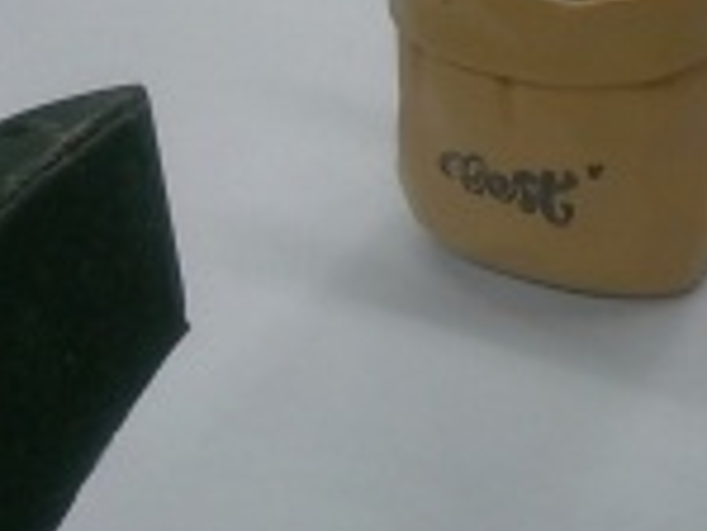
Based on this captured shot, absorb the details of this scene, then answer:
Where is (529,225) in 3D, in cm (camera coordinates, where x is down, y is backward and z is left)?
(-0.8, -21.7, -3.7)

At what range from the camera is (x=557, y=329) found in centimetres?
22.4

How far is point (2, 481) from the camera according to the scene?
0.251 feet

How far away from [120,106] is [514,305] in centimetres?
15.5

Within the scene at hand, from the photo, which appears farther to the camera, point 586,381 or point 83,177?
point 586,381

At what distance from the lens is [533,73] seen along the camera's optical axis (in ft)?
0.627

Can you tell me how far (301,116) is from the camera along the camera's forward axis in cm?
31.5

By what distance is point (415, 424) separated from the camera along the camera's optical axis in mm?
214

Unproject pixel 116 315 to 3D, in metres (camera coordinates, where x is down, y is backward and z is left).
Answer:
(0.004, -0.088, 0.018)

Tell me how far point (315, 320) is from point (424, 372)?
3.2 cm

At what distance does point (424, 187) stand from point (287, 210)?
55mm

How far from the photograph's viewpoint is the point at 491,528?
0.191 metres

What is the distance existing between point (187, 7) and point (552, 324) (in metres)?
0.220

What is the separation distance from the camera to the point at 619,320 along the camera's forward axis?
22.2cm

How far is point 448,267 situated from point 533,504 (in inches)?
2.82

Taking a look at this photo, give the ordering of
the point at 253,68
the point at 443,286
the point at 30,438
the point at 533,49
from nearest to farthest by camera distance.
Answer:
the point at 30,438
the point at 533,49
the point at 443,286
the point at 253,68

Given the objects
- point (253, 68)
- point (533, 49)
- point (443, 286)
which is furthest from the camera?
point (253, 68)

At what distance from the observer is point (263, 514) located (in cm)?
20.8

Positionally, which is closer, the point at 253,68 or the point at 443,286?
the point at 443,286

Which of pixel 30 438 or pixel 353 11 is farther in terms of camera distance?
pixel 353 11

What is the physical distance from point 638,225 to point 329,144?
0.378 feet

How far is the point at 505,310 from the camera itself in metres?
0.232

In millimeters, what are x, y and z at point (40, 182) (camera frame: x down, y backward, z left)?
(-6, -80, 21)
